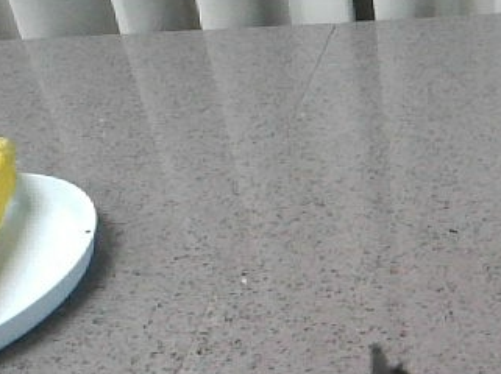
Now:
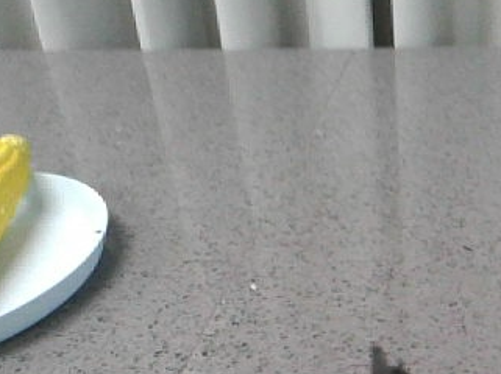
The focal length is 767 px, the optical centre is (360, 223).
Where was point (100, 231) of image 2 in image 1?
[89, 231]
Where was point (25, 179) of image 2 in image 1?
[11, 182]
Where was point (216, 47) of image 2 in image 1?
[196, 28]
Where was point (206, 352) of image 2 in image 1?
[201, 351]
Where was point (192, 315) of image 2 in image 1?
[185, 313]
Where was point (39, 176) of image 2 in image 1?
[26, 177]
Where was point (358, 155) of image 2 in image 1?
[342, 137]
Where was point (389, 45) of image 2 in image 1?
[370, 19]
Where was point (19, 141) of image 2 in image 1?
[2, 142]
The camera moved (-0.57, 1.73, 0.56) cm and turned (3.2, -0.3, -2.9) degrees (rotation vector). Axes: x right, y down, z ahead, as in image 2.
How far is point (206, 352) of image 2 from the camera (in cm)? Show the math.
Match in image 1: (201, 351)
Lens distortion: small
Corrected for the turn = (201, 351) rotated by (-3.2, 0.3, 2.9) degrees = (196, 387)
Disparity in y = 387 - 352 = 35 px
Pixels from centre = 387 - 223 = 164 px
Depth = (focal length · move down - pixels from centre · move ahead) / disparity = (767 · 1.73 - 164 · 0.56) / 35 = (1326.91 - 91.84) / 35 = 1235.07 / 35 = 35.3 cm
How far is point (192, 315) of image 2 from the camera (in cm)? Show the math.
Match in image 1: (185, 313)
Lens distortion: small
Corrected for the turn = (185, 313) rotated by (-3.2, 0.3, 2.9) degrees = (182, 348)
Disparity in y = 348 - 315 = 33 px
Pixels from centre = 348 - 223 = 125 px
Depth = (focal length · move down - pixels from centre · move ahead) / disparity = (767 · 1.73 - 125 · 0.56) / 33 = (1326.91 - 70) / 33 = 1256.91 / 33 = 38.1 cm
